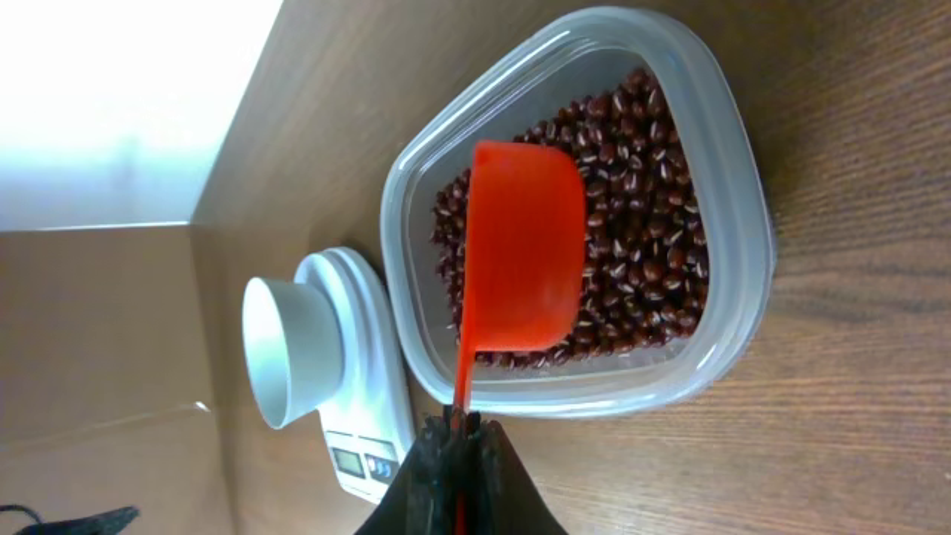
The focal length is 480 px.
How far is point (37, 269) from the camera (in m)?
0.946
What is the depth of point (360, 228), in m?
0.422
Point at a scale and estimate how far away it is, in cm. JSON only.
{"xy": [358, 394], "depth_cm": 37.0}
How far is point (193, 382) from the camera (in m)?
1.042
